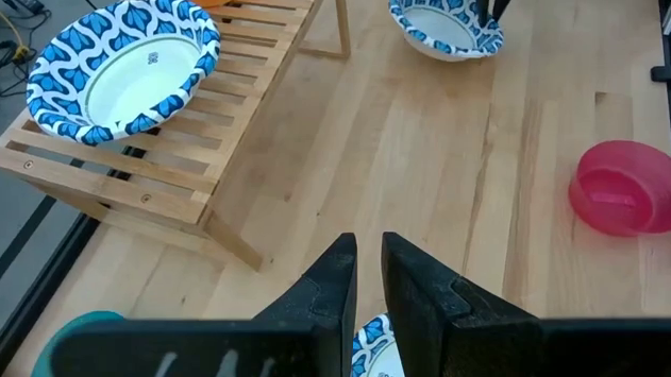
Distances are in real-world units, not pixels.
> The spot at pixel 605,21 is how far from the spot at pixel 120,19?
68.8 cm
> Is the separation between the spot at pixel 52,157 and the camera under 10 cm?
no
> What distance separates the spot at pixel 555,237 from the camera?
40.6 cm
